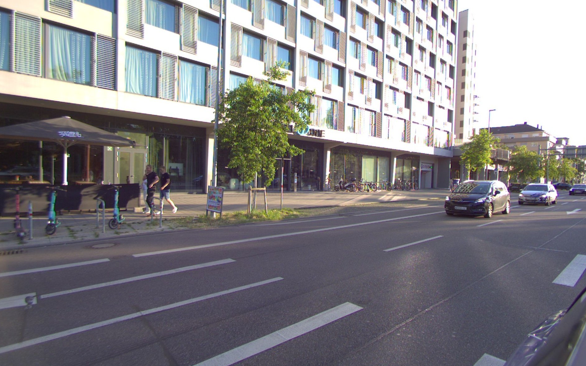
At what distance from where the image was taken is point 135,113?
622 inches

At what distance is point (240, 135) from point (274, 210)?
368 centimetres

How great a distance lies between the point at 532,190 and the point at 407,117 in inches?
564

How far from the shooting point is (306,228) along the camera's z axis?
9897 mm

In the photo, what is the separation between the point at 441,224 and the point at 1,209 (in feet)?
47.1

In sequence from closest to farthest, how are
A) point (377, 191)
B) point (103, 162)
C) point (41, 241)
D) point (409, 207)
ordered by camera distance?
point (41, 241) < point (103, 162) < point (409, 207) < point (377, 191)

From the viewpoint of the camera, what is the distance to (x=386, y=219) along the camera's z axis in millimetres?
12277

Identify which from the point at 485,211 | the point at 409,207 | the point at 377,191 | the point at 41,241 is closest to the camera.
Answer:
the point at 41,241

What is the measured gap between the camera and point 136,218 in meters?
10.8

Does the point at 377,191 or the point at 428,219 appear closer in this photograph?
the point at 428,219

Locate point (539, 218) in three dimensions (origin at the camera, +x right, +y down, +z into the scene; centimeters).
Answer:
(1019, 141, 1292)

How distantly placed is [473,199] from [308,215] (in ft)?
23.6

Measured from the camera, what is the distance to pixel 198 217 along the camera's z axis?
11062 mm

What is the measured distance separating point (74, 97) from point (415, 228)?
15.0 meters

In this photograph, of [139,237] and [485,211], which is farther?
[485,211]

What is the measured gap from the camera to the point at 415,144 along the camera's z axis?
34.5 metres

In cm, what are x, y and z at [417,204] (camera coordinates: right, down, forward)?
(775, 130, 1946)

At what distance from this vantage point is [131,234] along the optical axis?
336 inches

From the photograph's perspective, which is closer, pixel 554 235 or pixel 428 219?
pixel 554 235

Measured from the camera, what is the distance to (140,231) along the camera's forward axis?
8.89m

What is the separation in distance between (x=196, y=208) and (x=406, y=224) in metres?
8.50

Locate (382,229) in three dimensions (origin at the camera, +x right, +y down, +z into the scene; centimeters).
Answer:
(281, 142, 973)

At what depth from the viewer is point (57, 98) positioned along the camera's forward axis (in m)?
13.2
